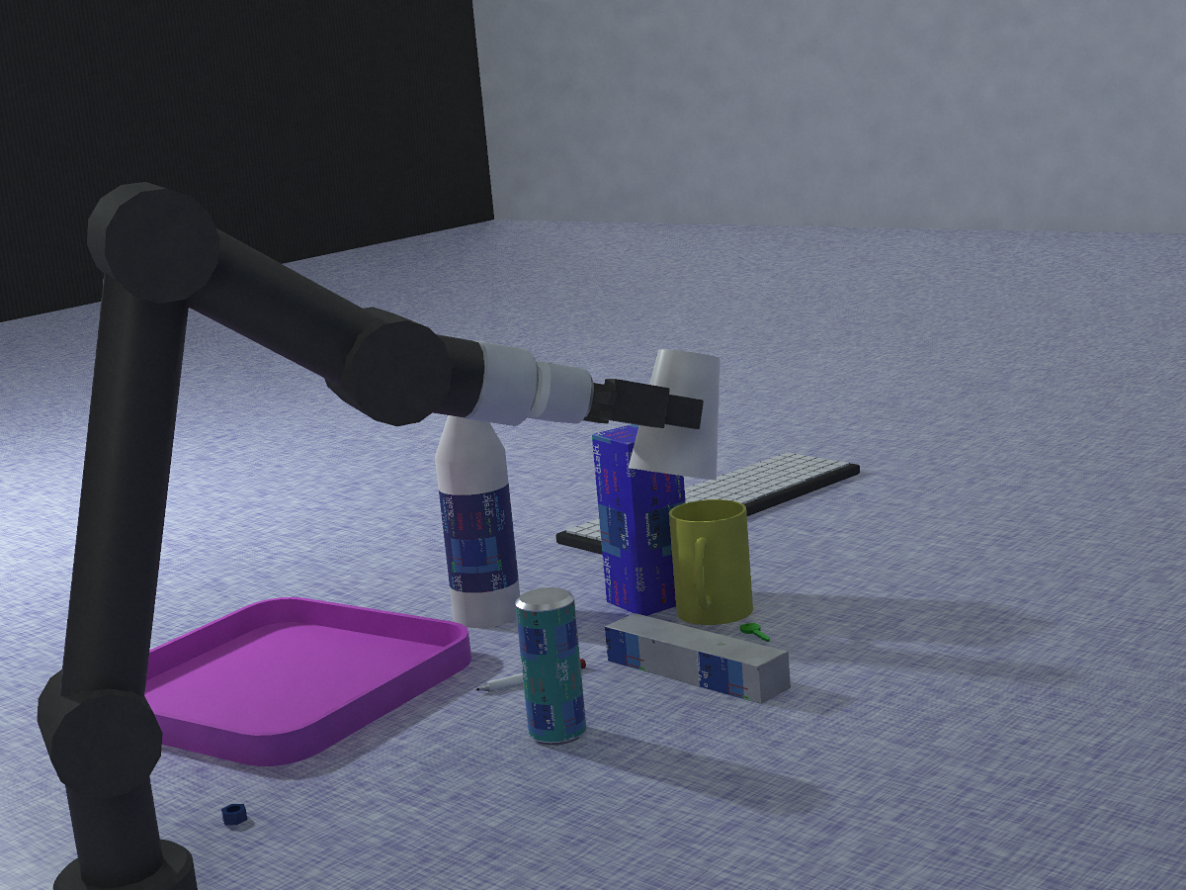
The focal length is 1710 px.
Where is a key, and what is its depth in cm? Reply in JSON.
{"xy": [754, 630], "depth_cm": 176.4}
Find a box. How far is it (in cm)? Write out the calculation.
Position in the image: (699, 658)
Edge pixels: (691, 684), (704, 631)
Size in pixels = √((704 - 691)² + (684 - 631)²) = 55 px
True size ≈ 5.3 cm
Depth = focal length · true size / size in pixels = 1710 · 5.3 / 55 = 164.8 cm
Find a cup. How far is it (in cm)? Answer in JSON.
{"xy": [678, 440], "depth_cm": 139.2}
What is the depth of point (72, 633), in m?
1.243
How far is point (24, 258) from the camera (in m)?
4.371
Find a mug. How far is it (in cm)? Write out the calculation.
Position in the image: (711, 562)
Edge pixels: (673, 564), (749, 559)
Size in pixels = √((749 - 673)² + (564 - 559)²) = 76 px
True size ≈ 8.0 cm
Depth = focal length · true size / size in pixels = 1710 · 8.0 / 76 = 180.0 cm
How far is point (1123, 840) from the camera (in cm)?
128.3
